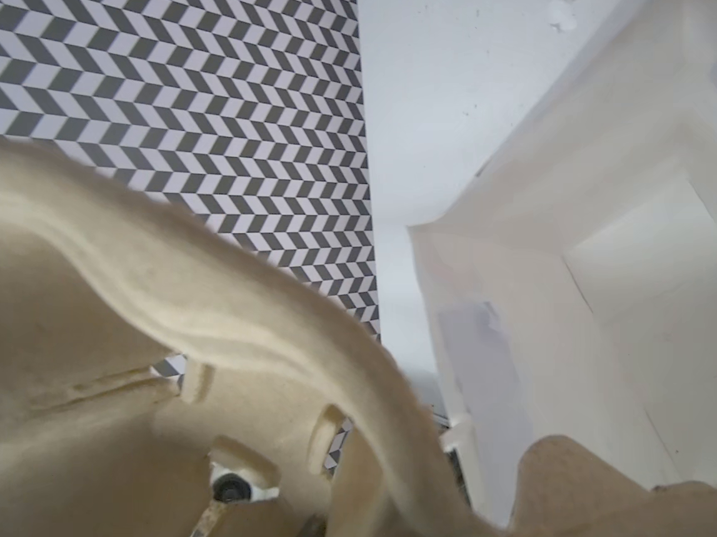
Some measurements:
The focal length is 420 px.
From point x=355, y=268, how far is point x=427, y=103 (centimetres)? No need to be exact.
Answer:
30 centimetres.
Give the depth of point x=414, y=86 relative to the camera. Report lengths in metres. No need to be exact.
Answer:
0.55 metres.
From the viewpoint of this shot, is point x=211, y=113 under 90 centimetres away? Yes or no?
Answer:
Yes.
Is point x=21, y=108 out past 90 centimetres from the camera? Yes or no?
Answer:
No.
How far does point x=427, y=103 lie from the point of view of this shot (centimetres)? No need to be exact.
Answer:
54 centimetres.
